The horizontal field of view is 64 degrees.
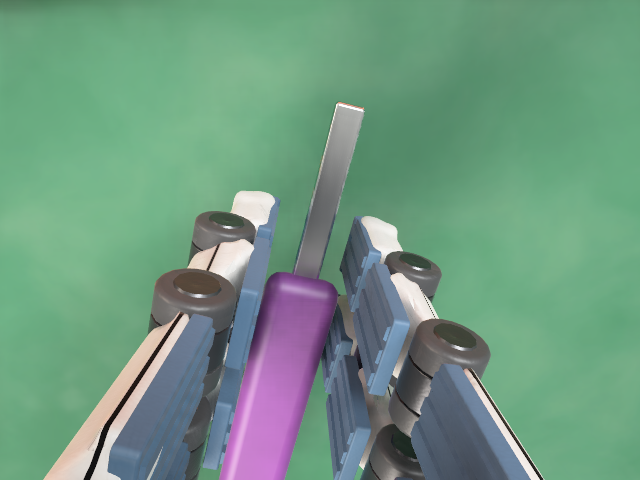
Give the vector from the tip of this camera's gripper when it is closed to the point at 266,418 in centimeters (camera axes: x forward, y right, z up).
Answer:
(1.3, -1.1, -3.8)

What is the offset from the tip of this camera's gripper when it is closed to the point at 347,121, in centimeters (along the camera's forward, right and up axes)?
(-1.5, 1.3, 4.9)

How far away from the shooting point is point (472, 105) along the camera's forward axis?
182 mm

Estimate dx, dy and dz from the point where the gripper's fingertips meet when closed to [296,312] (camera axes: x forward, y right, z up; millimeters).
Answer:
(-1, -1, -2)

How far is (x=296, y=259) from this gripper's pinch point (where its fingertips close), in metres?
0.013

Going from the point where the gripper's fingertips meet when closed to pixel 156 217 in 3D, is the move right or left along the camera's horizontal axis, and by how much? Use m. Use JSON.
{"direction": "left", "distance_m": 0.056}

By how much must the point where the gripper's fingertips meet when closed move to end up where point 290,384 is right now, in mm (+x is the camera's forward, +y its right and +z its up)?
(9, -3, -26)

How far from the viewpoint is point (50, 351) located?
21.4 cm

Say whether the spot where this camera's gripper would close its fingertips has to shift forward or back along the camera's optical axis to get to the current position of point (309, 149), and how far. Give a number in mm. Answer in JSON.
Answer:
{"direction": "forward", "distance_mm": 38}

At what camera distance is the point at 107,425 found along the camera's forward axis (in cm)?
6.1

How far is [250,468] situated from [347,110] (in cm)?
11.8

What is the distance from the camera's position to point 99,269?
0.201 meters

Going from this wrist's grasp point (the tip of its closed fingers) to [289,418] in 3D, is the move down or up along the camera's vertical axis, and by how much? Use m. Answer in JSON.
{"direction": "down", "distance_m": 0.038}

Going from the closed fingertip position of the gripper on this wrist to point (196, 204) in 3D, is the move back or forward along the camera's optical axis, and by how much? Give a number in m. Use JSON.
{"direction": "forward", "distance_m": 0.044}

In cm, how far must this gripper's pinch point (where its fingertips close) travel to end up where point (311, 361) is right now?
1.9

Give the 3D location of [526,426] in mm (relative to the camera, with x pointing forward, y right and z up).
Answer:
(238, 96, -86)

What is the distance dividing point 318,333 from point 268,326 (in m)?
0.015

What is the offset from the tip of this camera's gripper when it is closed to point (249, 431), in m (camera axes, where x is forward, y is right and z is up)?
(0.015, -0.017, -0.042)

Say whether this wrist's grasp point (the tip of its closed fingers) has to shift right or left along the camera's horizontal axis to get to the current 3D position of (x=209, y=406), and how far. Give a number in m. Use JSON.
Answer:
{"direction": "left", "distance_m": 0.017}

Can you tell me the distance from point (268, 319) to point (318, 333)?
1.5cm
